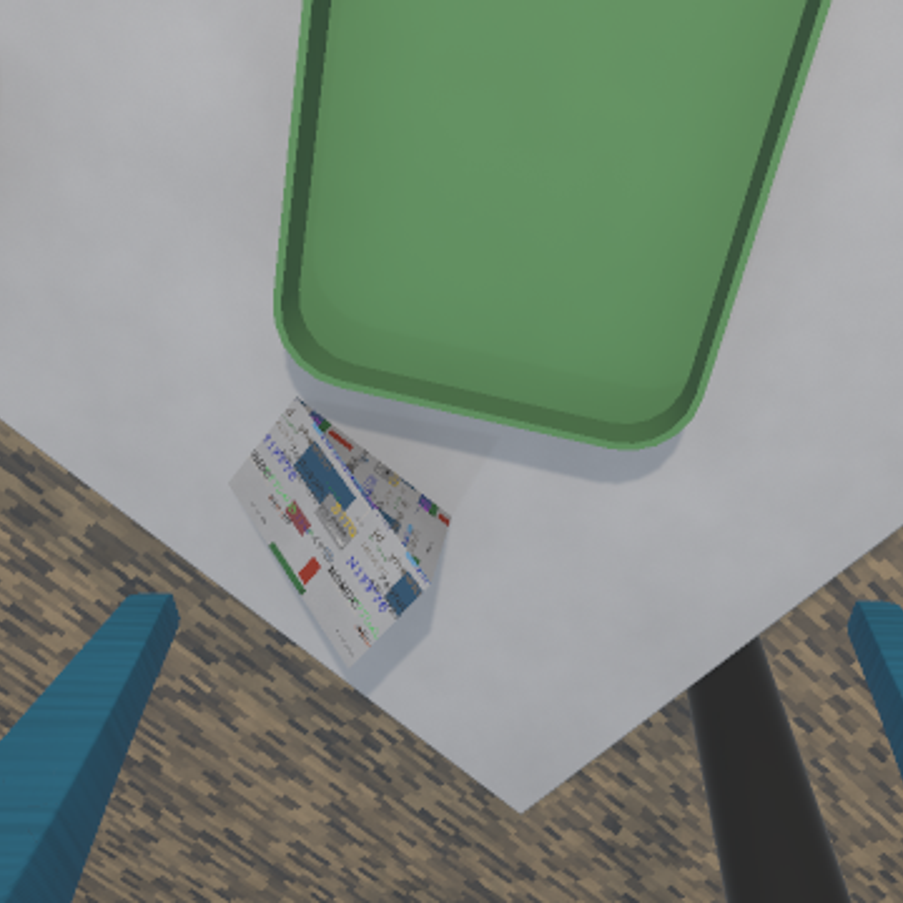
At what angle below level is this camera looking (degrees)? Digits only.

66

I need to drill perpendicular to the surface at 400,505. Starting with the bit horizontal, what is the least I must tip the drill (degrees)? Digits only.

0

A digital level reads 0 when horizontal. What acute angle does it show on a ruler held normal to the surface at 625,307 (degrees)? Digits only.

90

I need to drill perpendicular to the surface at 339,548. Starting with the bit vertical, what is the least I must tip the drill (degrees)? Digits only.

34

